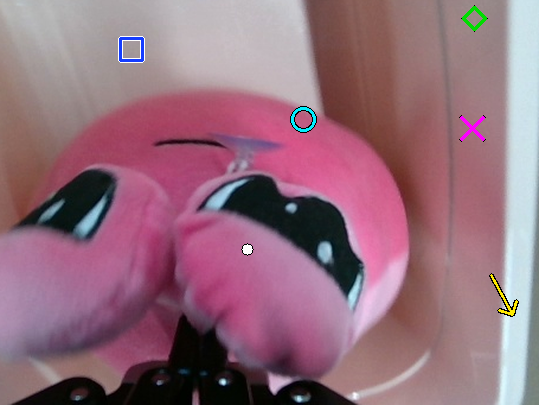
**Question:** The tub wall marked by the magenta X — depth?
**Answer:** 0.183 metres

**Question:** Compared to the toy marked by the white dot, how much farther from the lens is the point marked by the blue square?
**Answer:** 0.124 metres

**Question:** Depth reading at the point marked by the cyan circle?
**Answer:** 0.191 metres

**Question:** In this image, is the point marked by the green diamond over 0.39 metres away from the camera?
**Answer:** no

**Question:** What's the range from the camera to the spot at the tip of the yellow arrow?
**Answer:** 0.197 metres

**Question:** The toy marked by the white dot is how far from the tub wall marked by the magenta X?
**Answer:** 0.112 metres

